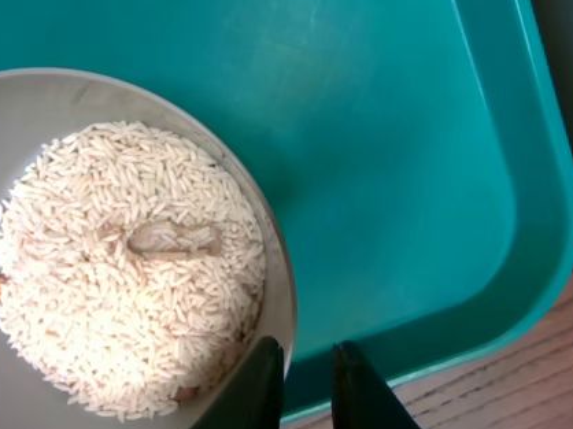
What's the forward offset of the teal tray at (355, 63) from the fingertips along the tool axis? approx. 8.7 cm
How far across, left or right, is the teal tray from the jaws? 1.6 cm right
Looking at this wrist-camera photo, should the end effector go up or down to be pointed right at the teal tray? up
